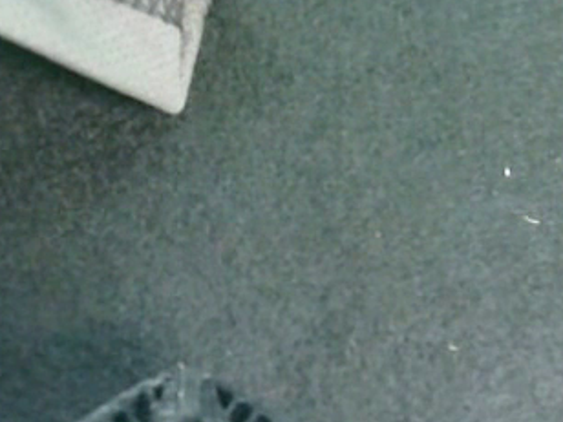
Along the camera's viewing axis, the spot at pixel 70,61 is 5 inches out.
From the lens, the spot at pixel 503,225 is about 6 inches away.
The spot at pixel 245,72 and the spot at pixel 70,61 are 1 inch apart.
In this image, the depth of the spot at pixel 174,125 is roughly 6 inches.
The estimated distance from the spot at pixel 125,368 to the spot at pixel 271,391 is 1 inch.
